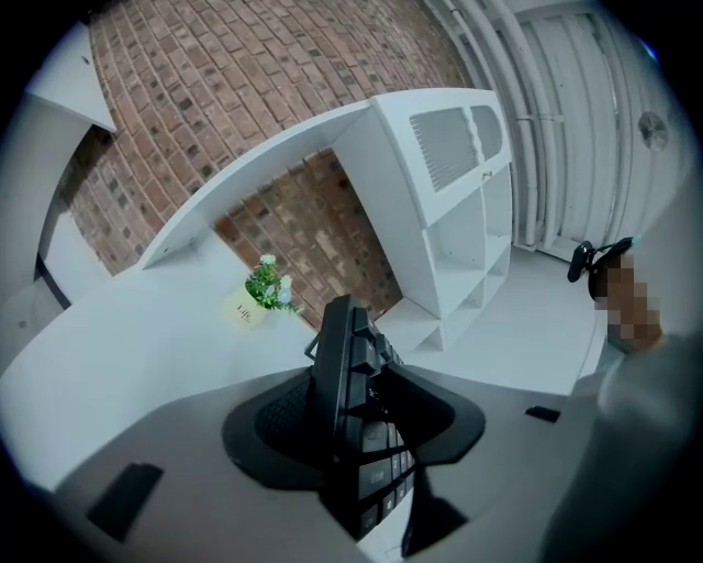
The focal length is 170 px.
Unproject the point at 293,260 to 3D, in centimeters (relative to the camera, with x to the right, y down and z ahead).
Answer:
(-20.9, -8.2, 58.1)

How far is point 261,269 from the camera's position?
385 millimetres

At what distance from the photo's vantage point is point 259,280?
37.4 cm

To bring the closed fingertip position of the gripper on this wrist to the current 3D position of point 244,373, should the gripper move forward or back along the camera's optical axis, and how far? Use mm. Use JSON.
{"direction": "forward", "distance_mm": 168}

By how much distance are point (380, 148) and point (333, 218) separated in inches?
12.44

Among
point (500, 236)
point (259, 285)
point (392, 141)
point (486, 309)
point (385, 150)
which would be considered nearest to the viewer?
point (392, 141)

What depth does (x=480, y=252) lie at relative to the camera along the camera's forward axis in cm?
59.8

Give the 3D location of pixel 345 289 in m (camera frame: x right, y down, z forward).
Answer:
(-0.026, 0.032, 0.726)

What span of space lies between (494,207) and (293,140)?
0.949 m

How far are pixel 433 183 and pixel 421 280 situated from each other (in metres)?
0.323

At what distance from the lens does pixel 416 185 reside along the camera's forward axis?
1.008 feet

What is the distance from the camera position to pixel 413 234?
42.3cm

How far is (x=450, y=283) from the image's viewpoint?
2.253 feet

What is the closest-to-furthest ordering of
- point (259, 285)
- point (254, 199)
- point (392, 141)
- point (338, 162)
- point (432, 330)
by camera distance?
point (392, 141) < point (259, 285) < point (254, 199) < point (338, 162) < point (432, 330)

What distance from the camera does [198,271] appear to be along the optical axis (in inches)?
12.96

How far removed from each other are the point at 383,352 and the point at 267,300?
0.338 m

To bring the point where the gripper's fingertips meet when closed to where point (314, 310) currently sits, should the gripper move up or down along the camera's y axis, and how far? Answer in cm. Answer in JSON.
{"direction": "down", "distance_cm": 6.8}

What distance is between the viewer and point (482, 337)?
811 millimetres

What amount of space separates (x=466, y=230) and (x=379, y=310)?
565 mm

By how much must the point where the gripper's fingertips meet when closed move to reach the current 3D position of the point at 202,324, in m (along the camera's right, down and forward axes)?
(-0.298, 0.029, 0.144)

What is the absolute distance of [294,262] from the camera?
58.6 cm

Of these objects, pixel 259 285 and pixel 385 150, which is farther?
pixel 259 285

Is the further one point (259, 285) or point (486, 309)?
point (486, 309)

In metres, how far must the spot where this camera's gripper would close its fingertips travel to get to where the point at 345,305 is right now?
0.042

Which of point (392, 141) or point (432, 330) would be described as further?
point (432, 330)

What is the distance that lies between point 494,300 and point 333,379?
1304 millimetres

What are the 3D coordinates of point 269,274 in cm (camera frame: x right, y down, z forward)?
(-20.3, -2.0, 38.6)
